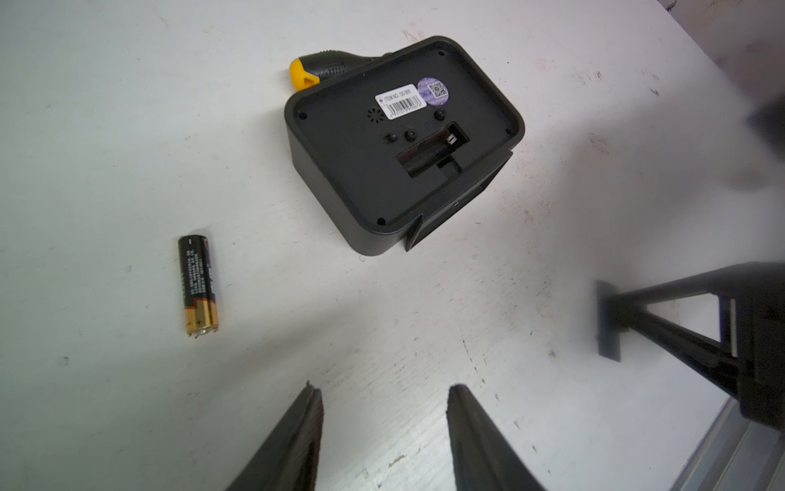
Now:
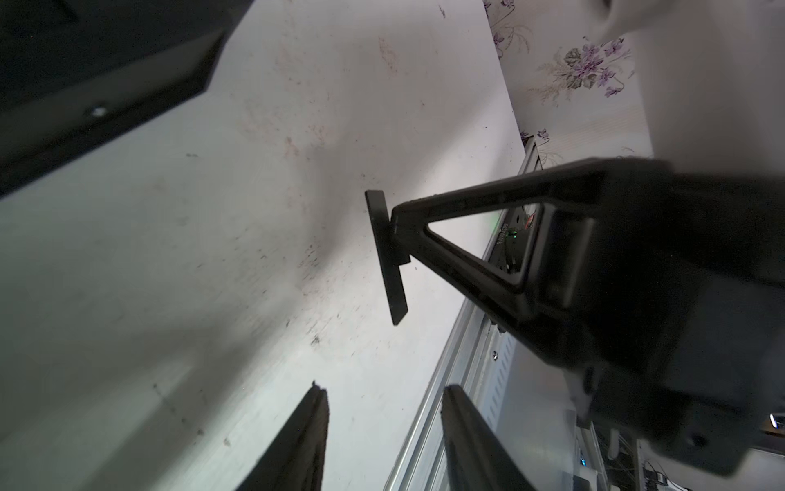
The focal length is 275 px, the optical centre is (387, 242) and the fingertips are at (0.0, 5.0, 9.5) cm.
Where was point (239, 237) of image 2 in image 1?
[501, 269]
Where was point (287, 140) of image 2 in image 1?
[525, 212]
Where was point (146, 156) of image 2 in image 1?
[460, 224]
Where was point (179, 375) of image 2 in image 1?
[474, 340]
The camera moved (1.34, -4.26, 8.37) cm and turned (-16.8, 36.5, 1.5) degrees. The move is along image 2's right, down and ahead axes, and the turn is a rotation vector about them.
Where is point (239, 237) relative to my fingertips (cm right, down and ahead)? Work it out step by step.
In image 1: (501, 269)
Lens distortion: small
Without the rotation = (501, 269) rotated by (16.8, -36.5, -1.5) degrees = (317, 185)
Disparity in x = 317 - 239 = 78 px
Pixels from centre = 317 - 387 = -70 px
Depth = (focal length * move right - pixels from centre * move ahead) / disparity = (275 * 1.34 - (-70) * 8.37) / 78 = (368.5 - (-585.9)) / 78 = 954.4 / 78 = 12.2 cm
Right of the camera = (x - centre x) * depth / focal length = (239 - 387) * 12.2 / 275 = -6.6 cm
Down from the camera = (y - centre y) * depth / focal length = (237 - 242) * 12.2 / 275 = -0.2 cm
From the fingertips = (right, down, depth) - fingertips = (-6.6, -0.2, 12.2) - (0.0, 5.0, 9.5) = (-6.6, -5.2, 2.7) cm
If I closed now, would that point be between the fingertips? no
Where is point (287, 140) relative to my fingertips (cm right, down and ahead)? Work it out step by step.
In image 1: (525, 212)
Lens distortion: small
Without the rotation = (525, 212) rotated by (16.8, -36.5, -1.5) degrees = (339, 129)
Disparity in x = 339 - 287 = 52 px
Pixels from centre = 339 - 387 = -48 px
Depth = (focal length * move right - pixels from centre * move ahead) / disparity = (275 * 1.34 - (-48) * 8.37) / 52 = (368.5 - (-401.76)) / 52 = 770.26 / 52 = 14.8 cm
Right of the camera ~ -5.4 cm
Down from the camera ~ -5.1 cm
From the fingertips = (right, down, depth) - fingertips = (-5.4, -5.1, 14.8) - (0.0, 5.0, 9.5) = (-5.4, -10.1, 5.3) cm
If I closed now, would that point be between the fingertips? no
